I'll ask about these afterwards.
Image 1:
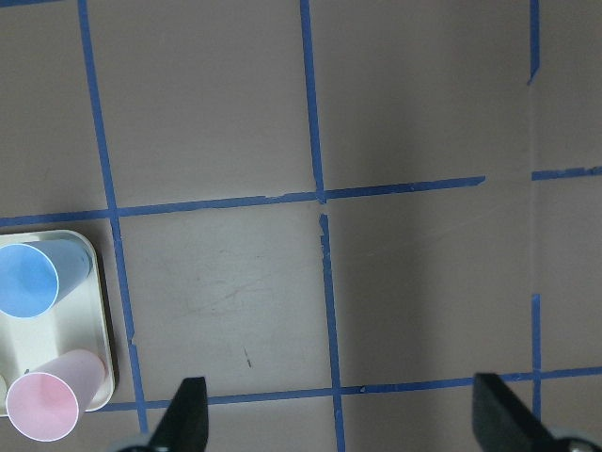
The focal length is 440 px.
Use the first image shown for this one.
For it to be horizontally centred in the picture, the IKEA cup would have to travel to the right.
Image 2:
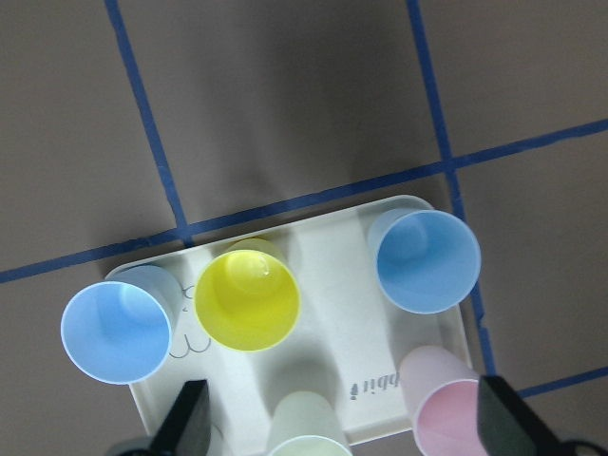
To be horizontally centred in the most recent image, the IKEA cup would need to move right.
